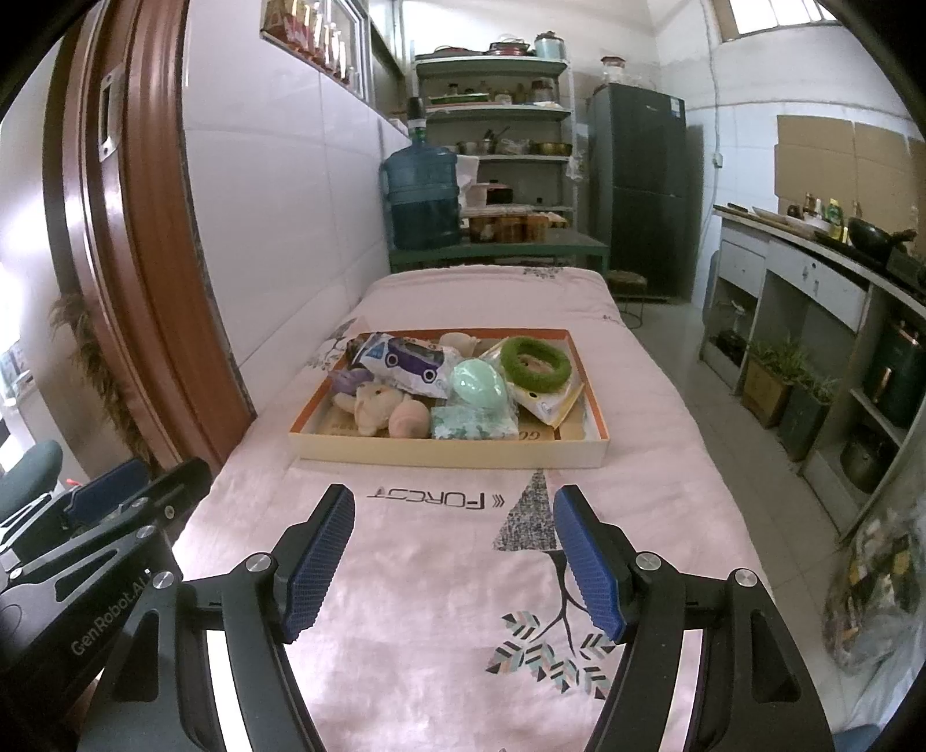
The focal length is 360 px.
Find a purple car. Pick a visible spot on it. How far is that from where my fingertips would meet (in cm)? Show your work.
Where the fingertips would meet: at (459, 494), depth ≈ 12.9 cm
Purple car: at (405, 362), depth ≈ 36.8 cm
Forward = object depth − fingertip depth = 36.8 − 12.9 = 23.9 cm
Right of the fingertips ≈ -5.4 cm
Down from the fingertips ≈ -7.1 cm
Total distance = √(forward² + right² + down²) = √(23.9² + (-5.4)² + (-7.1)²) = 25.5 cm
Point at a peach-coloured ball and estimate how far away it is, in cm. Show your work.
Position in the image: (408, 421)
Edges: (389, 418), (430, 418)
Span in the image = 430 − 389 = 41 px
Physical span ≈ 3.9 cm
Depth = focal length × physical span ÷ span in the image = 360 × 3.9 ÷ 41 = 34.2 cm
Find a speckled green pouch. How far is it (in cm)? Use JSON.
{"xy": [472, 426], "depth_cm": 31.9}
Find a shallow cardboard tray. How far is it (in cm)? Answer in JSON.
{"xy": [452, 454], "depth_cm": 31.0}
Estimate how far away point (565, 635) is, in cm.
18.5
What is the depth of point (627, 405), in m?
0.38
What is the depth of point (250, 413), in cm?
40.0
